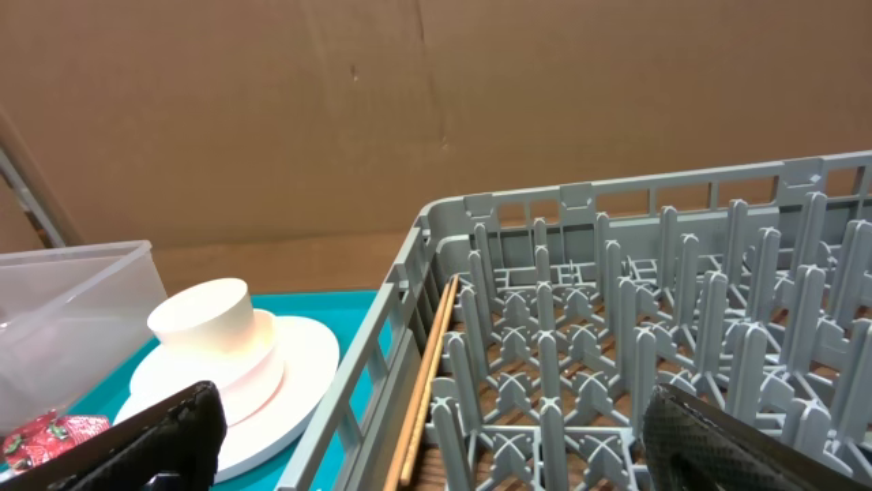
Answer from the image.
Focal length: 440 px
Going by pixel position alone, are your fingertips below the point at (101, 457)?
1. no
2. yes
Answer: 1. no
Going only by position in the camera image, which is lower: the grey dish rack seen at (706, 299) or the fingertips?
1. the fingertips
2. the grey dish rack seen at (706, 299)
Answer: 1. the fingertips
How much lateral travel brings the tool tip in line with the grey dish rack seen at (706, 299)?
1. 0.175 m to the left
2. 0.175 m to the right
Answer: 2. 0.175 m to the right
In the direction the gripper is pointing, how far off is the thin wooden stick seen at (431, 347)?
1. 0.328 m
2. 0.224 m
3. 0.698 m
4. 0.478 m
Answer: 2. 0.224 m
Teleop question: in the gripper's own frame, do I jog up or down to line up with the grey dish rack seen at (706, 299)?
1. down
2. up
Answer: 1. down
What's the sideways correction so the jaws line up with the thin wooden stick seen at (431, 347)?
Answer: 0.002 m to the left.
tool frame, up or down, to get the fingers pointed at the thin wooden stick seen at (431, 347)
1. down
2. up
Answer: 1. down
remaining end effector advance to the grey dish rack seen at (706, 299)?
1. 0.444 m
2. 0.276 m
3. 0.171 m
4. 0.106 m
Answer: 3. 0.171 m
